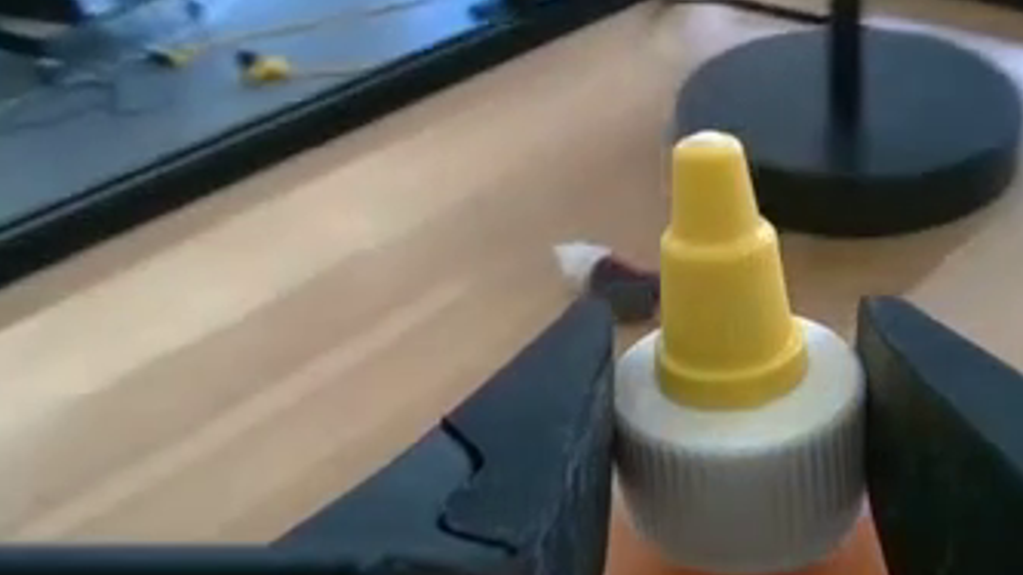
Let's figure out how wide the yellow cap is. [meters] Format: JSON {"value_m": 0.011}
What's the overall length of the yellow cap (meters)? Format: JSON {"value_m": 0.026}
